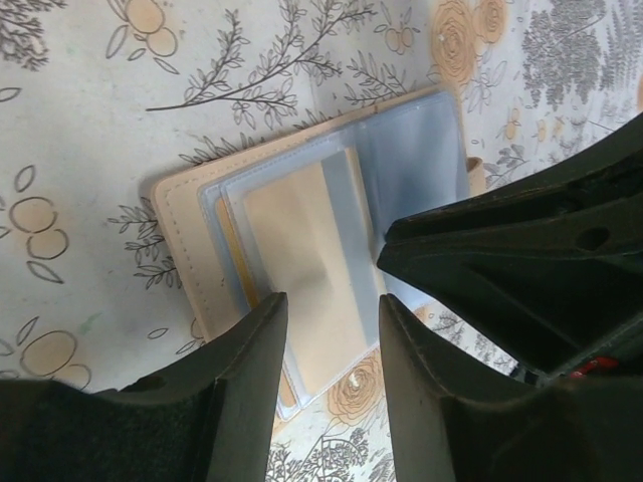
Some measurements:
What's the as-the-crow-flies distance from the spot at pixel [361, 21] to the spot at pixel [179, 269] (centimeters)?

About 11.8 cm

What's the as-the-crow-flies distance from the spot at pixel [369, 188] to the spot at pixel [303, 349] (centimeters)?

About 7.1 cm

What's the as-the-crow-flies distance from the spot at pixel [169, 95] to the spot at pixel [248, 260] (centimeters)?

About 5.6 cm

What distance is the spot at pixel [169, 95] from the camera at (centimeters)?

About 12.7 cm

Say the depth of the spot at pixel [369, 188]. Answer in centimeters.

About 18.1 cm

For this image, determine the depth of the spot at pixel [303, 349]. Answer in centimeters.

About 16.7 cm

